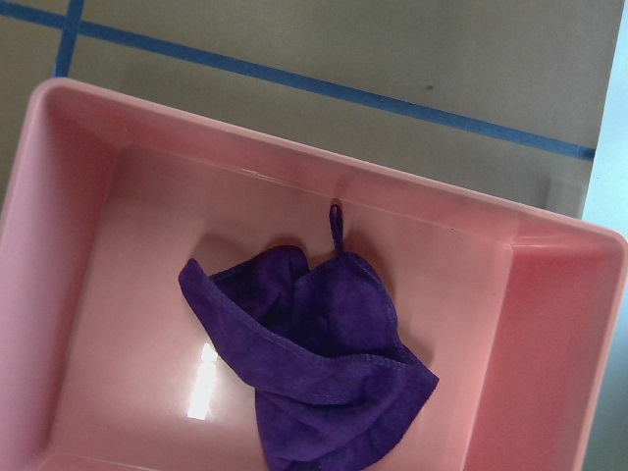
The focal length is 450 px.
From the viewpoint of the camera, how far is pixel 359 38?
13.29 inches

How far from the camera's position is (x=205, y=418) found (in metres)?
0.33

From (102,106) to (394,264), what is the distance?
218 mm

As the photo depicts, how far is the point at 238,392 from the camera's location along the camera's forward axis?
1.078 ft

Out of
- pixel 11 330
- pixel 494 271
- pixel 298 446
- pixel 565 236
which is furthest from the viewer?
pixel 494 271

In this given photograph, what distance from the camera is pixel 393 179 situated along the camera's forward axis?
0.24 m

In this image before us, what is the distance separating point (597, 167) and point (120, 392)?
398 mm

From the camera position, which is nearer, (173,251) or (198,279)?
(198,279)

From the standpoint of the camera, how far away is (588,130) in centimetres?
35.7

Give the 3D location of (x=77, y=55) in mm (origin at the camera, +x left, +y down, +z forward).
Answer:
(167, -125, 317)

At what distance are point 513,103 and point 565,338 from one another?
0.18 meters

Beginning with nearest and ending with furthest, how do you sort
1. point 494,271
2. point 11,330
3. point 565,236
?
point 11,330
point 565,236
point 494,271

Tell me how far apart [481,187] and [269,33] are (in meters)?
0.20

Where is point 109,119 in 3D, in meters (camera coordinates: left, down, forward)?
(0.119, -0.066, 0.261)

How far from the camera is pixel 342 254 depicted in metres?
0.32

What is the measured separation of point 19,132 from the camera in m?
0.31

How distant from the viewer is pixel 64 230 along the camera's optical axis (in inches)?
10.68

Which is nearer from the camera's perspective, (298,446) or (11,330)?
(11,330)

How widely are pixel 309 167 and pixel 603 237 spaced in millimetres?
173

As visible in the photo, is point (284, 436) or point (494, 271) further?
point (494, 271)

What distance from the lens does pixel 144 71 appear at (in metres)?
0.32

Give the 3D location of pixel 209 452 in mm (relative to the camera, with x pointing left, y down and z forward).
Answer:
(76, 157, 326)

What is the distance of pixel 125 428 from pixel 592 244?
33.2 centimetres
